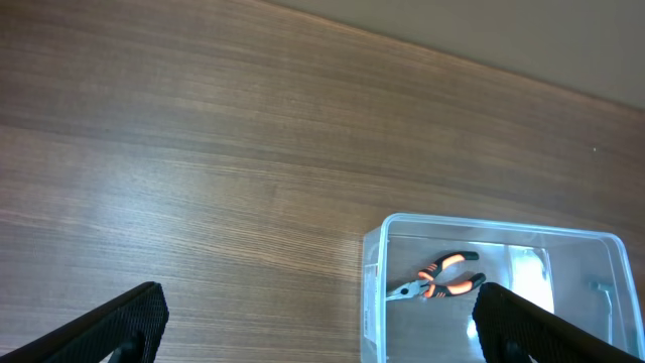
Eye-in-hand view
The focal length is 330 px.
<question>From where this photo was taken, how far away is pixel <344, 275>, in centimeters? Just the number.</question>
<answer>41.5</answer>
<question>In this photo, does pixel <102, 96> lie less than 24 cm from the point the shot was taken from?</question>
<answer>No.</answer>
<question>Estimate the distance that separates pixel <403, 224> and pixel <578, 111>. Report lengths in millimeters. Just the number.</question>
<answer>439</answer>
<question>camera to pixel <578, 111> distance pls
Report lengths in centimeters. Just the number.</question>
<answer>56.5</answer>
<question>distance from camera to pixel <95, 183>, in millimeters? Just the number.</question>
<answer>385</answer>
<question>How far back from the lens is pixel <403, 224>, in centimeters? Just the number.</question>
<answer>37.1</answer>
